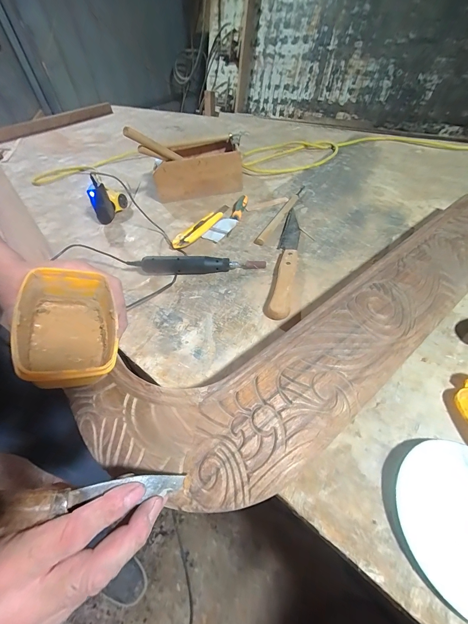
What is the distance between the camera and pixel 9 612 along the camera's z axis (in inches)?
5.84

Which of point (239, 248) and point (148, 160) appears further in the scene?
point (148, 160)

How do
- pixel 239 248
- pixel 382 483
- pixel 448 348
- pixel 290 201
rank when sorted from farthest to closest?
pixel 290 201
pixel 239 248
pixel 448 348
pixel 382 483

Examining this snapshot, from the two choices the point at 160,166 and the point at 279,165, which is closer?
the point at 160,166

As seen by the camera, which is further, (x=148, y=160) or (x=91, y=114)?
(x=91, y=114)

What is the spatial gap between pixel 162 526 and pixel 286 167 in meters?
1.182

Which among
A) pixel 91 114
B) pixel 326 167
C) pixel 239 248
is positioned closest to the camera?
pixel 239 248

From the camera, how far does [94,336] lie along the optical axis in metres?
0.281

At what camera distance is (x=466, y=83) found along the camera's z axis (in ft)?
5.918

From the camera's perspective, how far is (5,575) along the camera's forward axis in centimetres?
14.9

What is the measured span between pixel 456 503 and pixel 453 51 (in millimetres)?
2684

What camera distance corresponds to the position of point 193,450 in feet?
0.747

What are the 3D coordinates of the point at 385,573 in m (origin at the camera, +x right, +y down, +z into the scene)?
(0.109, 0.188, 0.194)

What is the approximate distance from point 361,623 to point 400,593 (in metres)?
0.823

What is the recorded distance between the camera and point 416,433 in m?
0.255

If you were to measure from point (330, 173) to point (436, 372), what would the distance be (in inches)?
22.32

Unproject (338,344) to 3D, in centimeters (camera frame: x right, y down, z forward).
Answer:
(11.1, 3.4, 28.6)

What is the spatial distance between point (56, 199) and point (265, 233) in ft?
2.019

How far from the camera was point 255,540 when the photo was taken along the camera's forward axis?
85.7cm

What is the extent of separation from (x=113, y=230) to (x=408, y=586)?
661mm

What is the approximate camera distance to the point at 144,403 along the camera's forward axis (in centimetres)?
25.3

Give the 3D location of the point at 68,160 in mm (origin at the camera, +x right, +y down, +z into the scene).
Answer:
(-623, -569, 1012)

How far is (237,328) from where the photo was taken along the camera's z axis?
14.25 inches
